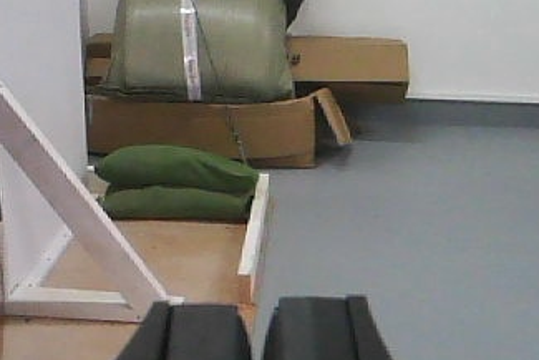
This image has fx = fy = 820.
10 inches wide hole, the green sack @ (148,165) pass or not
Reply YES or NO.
YES

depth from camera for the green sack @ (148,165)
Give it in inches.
~92.5 inches

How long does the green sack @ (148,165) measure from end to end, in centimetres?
~45.5 centimetres

